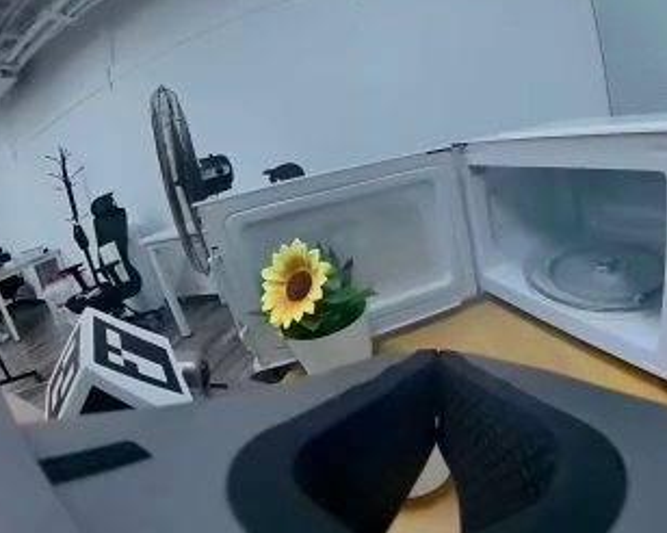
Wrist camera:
the surface at x=213, y=120 camera depth: 2.30 m
closer to viewer the surface at x=613, y=44 vs the surface at x=265, y=98: the surface at x=613, y=44
nearer the camera, the surface at x=522, y=224 or the surface at x=317, y=87: the surface at x=522, y=224
line length the surface at x=613, y=44 to the surface at x=399, y=63: 1.27 m
the surface at x=399, y=63 depth (from camera): 1.72 m
the surface at x=471, y=128 depth: 1.71 m
the surface at x=265, y=98 ↔ the surface at x=522, y=224 distance: 2.09 m
